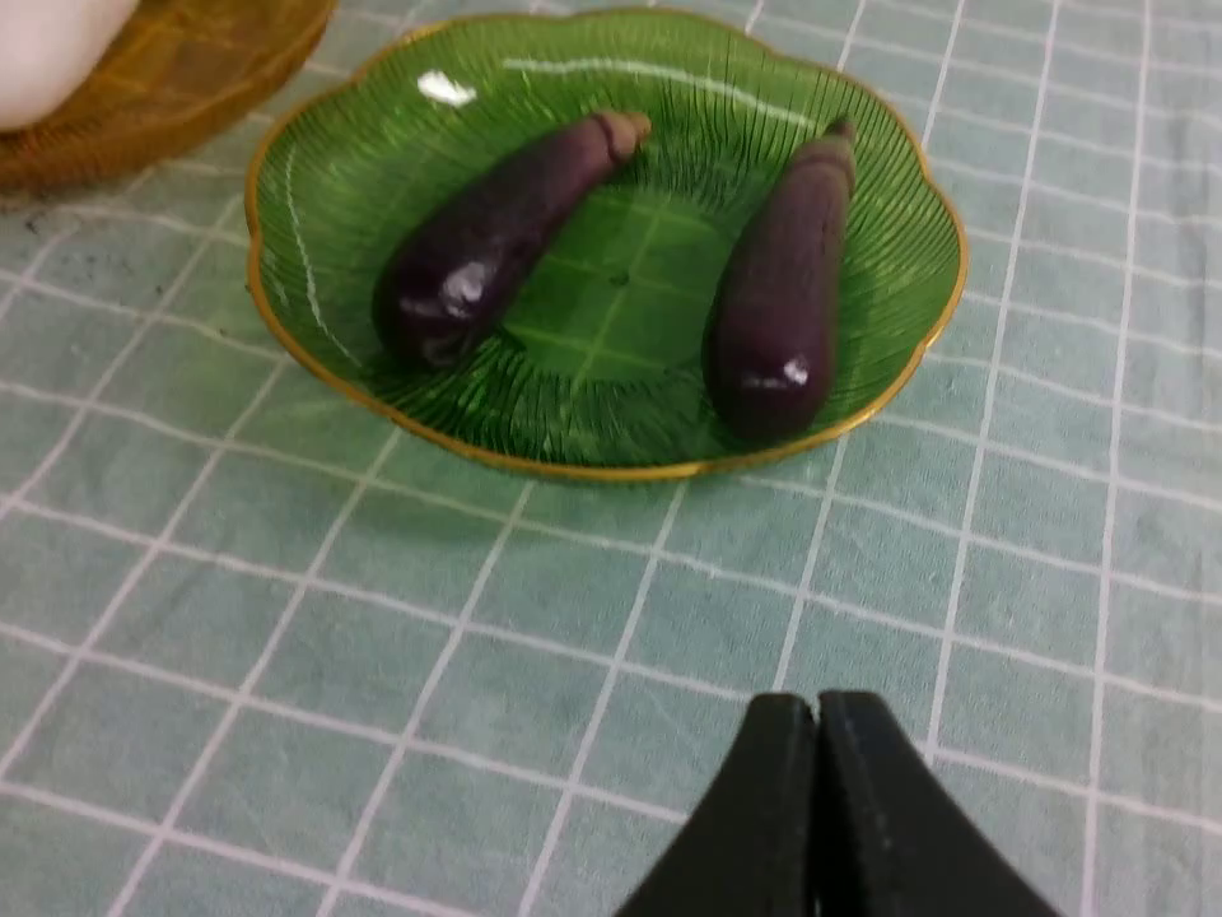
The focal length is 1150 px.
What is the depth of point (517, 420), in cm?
39.1
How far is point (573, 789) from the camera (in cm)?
31.6
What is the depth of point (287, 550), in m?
0.350
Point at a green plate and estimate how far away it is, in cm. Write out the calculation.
Pixel: (575, 403)
Endpoints: (250, 262), (960, 228)
Apparent size = √((960 − 250)² + (262 − 228)²) = 711 px
True size ≈ 24.4 cm
Distance = focal length × true size ÷ apparent size = 1150 × 24.4 ÷ 711 = 39.5 cm
